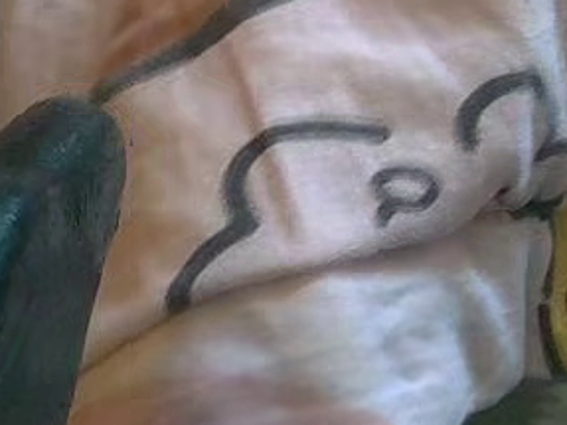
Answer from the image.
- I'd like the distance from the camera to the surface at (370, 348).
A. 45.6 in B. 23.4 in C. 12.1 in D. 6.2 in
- D
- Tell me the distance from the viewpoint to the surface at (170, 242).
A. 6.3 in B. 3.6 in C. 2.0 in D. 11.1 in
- A
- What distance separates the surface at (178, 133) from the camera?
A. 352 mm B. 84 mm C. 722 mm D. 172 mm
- D
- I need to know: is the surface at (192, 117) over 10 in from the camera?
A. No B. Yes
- A
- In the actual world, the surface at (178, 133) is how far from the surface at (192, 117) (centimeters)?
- 0.4 cm
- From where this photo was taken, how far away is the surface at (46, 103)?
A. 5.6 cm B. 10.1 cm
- B
